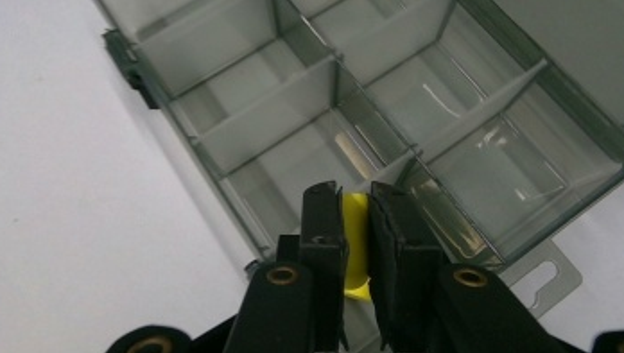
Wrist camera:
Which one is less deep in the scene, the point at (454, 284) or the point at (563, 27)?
point at (454, 284)

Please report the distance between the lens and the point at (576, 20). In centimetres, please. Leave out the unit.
19.4

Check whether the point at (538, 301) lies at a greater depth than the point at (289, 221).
no

